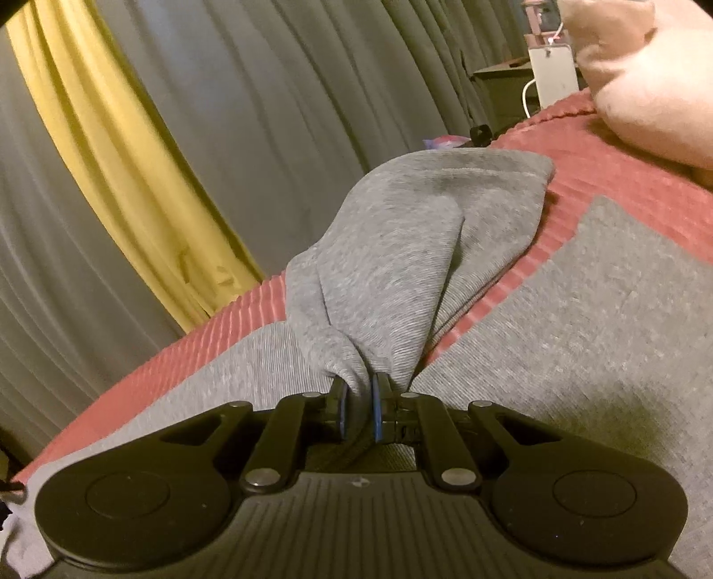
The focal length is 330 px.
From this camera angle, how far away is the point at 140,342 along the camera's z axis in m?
0.844

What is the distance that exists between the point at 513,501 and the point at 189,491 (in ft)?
0.194

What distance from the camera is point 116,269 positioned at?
76.2 centimetres

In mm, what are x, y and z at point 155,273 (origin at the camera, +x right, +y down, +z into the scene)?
(-637, -93, 837)

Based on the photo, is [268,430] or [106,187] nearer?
[268,430]

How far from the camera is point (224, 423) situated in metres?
0.074

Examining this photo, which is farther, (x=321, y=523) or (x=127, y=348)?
(x=127, y=348)

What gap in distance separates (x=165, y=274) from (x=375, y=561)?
102.2 cm

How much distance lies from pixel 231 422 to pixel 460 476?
56 mm

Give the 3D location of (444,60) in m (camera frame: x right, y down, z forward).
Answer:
(0.324, -1.016, 1.056)

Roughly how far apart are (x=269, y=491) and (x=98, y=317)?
105.3 centimetres

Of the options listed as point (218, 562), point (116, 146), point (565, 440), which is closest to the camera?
point (218, 562)

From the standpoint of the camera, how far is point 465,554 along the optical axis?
0.037 meters

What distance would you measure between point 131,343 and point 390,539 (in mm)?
1081

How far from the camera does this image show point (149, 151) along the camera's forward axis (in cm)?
71.0

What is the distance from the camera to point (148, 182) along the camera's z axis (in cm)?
75.6

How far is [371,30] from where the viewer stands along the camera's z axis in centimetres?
87.4

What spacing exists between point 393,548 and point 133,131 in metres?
1.059

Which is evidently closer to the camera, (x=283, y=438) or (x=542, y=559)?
(x=542, y=559)

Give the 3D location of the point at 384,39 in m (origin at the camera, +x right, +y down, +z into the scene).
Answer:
(0.065, -0.968, 0.908)

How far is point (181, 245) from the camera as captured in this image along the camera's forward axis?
877 millimetres

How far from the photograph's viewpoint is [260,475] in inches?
2.19

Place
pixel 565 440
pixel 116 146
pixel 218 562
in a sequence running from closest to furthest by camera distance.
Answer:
1. pixel 218 562
2. pixel 565 440
3. pixel 116 146
